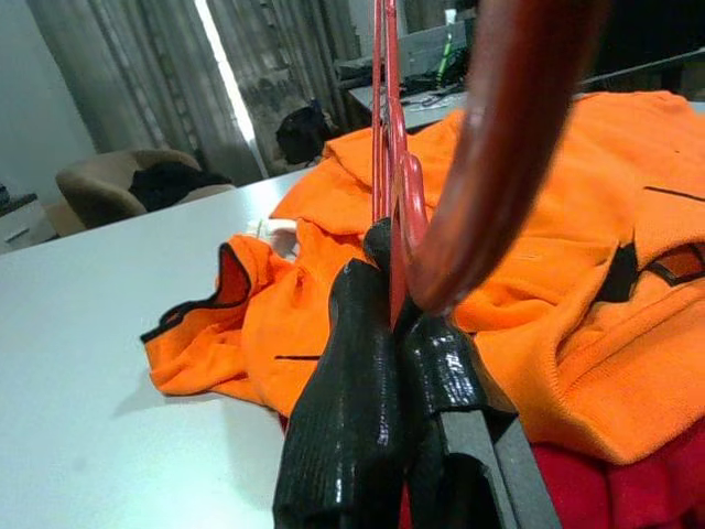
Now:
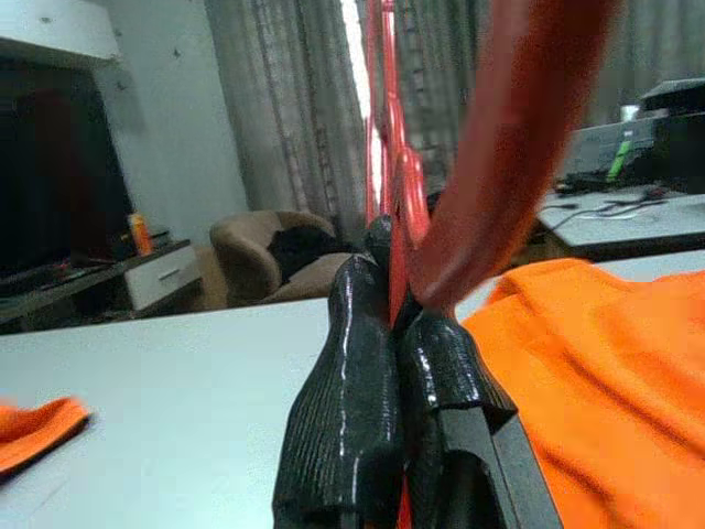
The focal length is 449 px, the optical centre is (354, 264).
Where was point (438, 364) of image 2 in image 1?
on the gripper
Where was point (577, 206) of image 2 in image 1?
[410, 101]
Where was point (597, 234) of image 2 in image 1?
[419, 120]
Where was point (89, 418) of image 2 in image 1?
out of view
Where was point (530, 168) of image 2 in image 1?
on the gripper
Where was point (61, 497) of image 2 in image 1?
out of view
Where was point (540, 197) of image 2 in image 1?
on the gripper
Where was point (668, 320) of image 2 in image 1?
[419, 145]
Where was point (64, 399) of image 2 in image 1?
out of view
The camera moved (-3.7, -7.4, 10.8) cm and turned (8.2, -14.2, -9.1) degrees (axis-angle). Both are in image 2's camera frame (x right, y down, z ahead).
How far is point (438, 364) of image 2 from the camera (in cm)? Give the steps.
Same point in image 1: it moves with the camera, so can't triangulate
Depth ≈ 6.8 cm
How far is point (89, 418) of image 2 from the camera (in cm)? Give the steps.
Same point in image 1: out of view, so can't triangulate
Depth ≈ 46.6 cm
